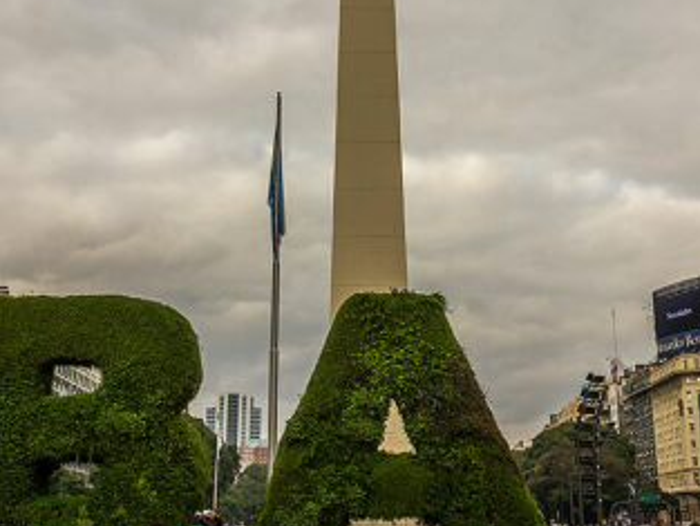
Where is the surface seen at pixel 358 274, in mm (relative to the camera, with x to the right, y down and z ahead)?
(367, 434, 40061)

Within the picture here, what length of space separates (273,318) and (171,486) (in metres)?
13.6

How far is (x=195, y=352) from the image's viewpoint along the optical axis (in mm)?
22811

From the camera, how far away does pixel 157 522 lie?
66.6 feet

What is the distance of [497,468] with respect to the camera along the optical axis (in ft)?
71.6

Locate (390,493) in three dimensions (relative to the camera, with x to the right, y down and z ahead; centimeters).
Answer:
(88, 503, 2163)

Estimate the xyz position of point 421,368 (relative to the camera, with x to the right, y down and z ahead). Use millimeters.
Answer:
(1642, 2393, 22412)

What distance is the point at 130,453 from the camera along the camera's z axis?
2147 centimetres

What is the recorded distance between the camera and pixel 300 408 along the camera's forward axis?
2263cm

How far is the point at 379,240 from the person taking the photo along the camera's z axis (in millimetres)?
40086

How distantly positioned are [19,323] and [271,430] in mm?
11995

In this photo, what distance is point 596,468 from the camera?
3253 cm

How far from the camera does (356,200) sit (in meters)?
40.4

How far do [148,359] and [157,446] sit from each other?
1.92 metres

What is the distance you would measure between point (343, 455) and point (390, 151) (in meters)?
20.7

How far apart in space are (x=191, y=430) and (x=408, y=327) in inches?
215

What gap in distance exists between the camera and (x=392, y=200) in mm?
40217

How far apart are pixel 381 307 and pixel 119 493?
713 cm
